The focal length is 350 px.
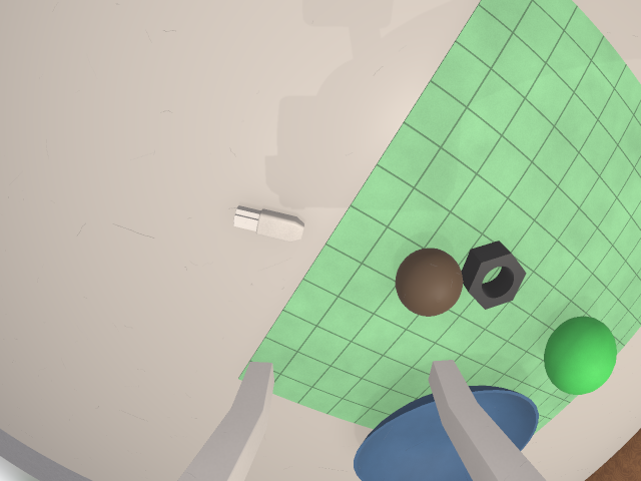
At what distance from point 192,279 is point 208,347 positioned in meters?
0.064

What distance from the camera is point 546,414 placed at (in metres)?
0.306

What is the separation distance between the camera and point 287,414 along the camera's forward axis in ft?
0.976

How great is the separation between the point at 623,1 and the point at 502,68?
0.136 m

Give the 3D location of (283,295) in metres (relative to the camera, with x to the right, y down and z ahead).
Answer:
(-0.026, 0.038, 0.243)

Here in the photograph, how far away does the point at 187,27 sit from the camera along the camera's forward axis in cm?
17.1

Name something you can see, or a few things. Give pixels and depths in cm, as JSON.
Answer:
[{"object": "nut", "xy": [501, 283], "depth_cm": 22.5}, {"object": "plug", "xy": [269, 223], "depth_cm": 20.9}, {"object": "ball", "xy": [429, 282], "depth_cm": 19.0}, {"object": "bowl", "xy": [428, 442], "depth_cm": 31.0}]

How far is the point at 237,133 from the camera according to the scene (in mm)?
198

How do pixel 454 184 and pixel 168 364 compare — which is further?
pixel 168 364

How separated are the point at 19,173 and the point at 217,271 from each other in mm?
190

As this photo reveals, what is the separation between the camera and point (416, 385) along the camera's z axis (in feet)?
0.910

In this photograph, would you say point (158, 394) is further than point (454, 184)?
Yes

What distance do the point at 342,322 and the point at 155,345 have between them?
16.0cm

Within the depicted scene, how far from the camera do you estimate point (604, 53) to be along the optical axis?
0.533 ft

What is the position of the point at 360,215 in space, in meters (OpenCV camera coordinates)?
(0.025, -0.015, 0.217)

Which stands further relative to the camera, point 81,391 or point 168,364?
point 81,391

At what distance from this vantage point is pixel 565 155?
0.195 metres

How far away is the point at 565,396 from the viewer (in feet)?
0.968
